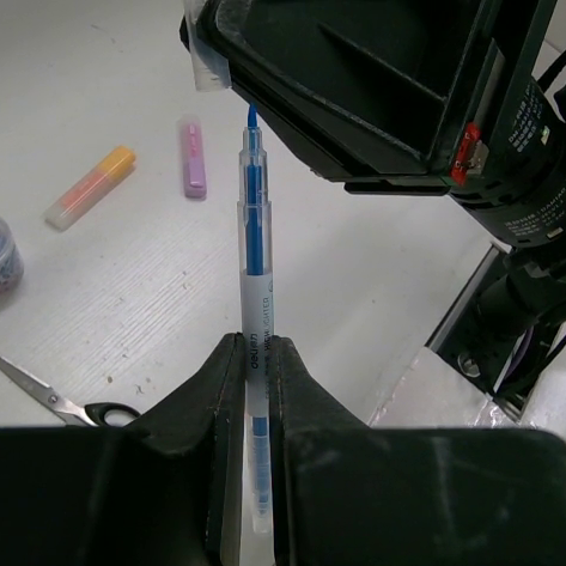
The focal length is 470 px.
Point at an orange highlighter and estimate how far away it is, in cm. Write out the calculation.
Location: (115, 166)
Endpoints: (51, 224), (132, 152)
Size in pixels = √((132 - 51)² + (224 - 152)²) = 108 px
Real size ≈ 11.7 cm
Distance from the camera = focal length × real size / size in pixels = 470 × 11.7 / 108 = 50.9 cm
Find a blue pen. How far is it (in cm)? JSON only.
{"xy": [256, 281], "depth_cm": 13.2}
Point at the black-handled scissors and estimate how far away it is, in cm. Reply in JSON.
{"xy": [91, 415], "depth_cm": 38.8}
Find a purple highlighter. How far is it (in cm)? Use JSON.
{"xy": [195, 180], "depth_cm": 51.6}
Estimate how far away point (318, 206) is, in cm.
56.7
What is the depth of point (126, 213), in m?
0.490
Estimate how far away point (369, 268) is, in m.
0.545
